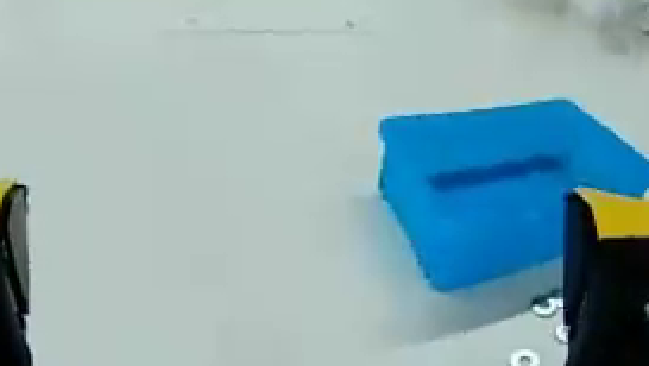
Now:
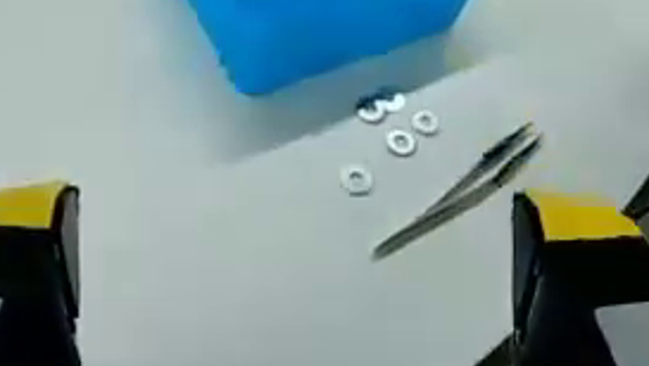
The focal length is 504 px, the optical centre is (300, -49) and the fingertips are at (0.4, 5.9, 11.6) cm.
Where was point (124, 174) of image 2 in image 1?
[321, 346]
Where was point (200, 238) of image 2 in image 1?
out of view
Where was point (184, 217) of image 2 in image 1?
out of view
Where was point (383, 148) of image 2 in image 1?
[552, 338]
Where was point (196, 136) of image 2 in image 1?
[385, 321]
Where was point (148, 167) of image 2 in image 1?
[343, 342]
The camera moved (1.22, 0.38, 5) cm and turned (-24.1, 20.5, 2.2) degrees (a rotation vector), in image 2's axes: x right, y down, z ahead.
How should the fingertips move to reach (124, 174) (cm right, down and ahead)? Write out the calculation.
Same point in image 1: (321, 346)
Lens distortion: too large to triangulate
Depth by eye ~ 18.9 cm
Right of the camera ~ -7.4 cm
Down from the camera ~ 9.4 cm
From the fingertips = (right, down, depth) - fingertips = (-7.4, 9.4, 18.9) - (0.4, 5.9, 11.6) = (-7.8, 3.5, 7.3) cm
If I closed now, would that point be between the fingertips? no
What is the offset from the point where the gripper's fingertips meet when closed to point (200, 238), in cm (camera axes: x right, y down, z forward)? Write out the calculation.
Same point in image 1: out of view, so can't triangulate
Depth by eye ~ 17.3 cm
Right of the camera ~ -3.9 cm
Down from the camera ~ 11.3 cm
From the fingertips = (right, down, depth) - fingertips = (-3.9, 11.3, 17.3) - (0.4, 5.9, 11.6) = (-4.3, 5.4, 5.7) cm
If I closed now, would that point be between the fingertips? no
